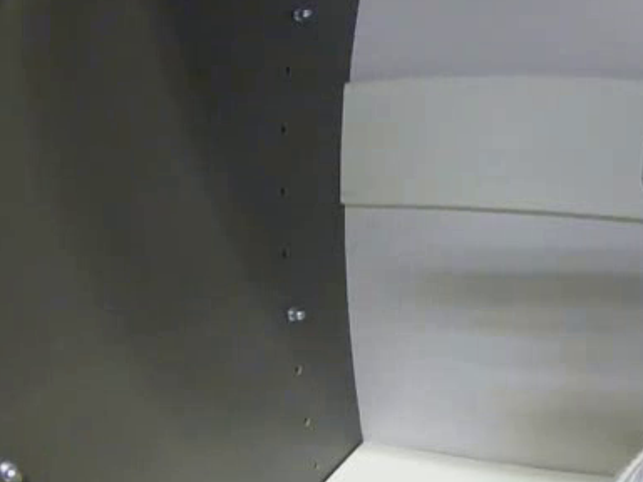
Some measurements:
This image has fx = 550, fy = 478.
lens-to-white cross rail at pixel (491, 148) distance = 245 mm
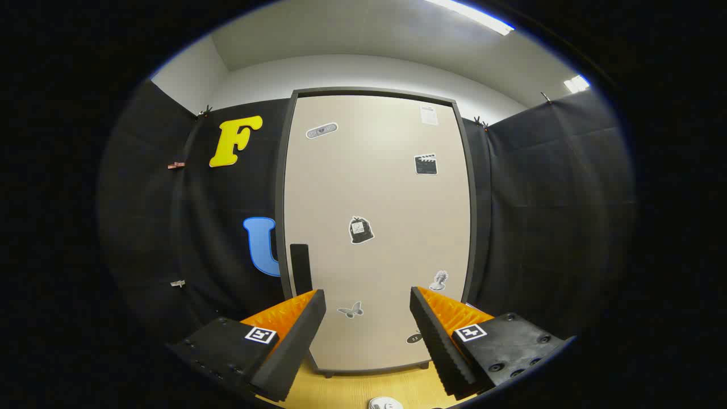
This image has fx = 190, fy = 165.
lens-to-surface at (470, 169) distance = 349 mm
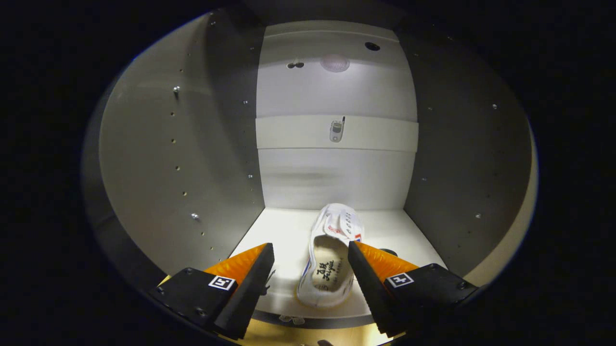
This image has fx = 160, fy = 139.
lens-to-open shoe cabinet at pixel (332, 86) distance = 254 mm
